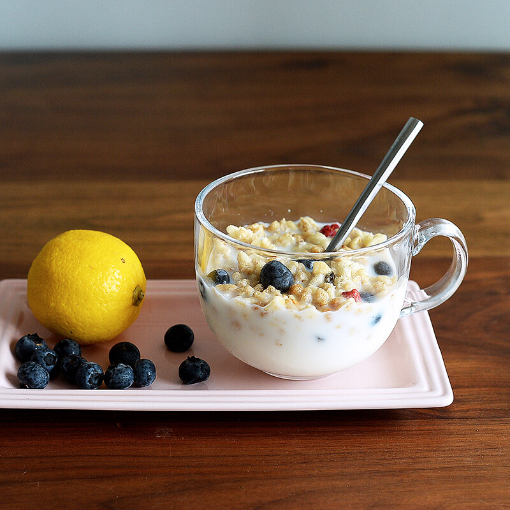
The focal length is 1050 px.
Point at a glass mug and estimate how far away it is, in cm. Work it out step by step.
Position in the image: (311, 323)
Edge pixels: (196, 264), (462, 275)
Apparent size = √((462 − 196)² + (275 − 264)²) = 266 px
Real size ≈ 14.1 cm
Distance = focal length × real size / apparent size = 1050 × 14.1 / 266 = 55.7 cm
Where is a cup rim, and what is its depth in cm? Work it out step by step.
Position in the image: (301, 255)
Edge pixels: (194, 205), (414, 220)
Apparent size = √((414 − 194)² + (220 − 205)²) = 221 px
Real size ≈ 11.8 cm
Distance = focal length × real size / apparent size = 1050 × 11.8 / 221 = 56.1 cm
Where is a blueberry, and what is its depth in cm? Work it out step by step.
Position in the image: (276, 276)
Edge pixels: (262, 268), (292, 284)
Apparent size = √((292 − 262)² + (284 − 268)²) = 34 px
Real size ≈ 1.8 cm
Distance = focal length × real size / apparent size = 1050 × 1.8 / 34 = 55.6 cm
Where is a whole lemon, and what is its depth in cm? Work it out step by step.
Position in the image: (87, 286)
Edge pixels: (27, 281), (144, 290)
Apparent size = √((144 − 27)² + (290 − 281)²) = 117 px
Real size ≈ 6.7 cm
Distance = focal length × real size / apparent size = 1050 × 6.7 / 117 = 60.1 cm
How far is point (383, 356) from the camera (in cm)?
60.4
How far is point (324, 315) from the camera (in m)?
0.530
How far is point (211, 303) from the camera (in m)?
0.556
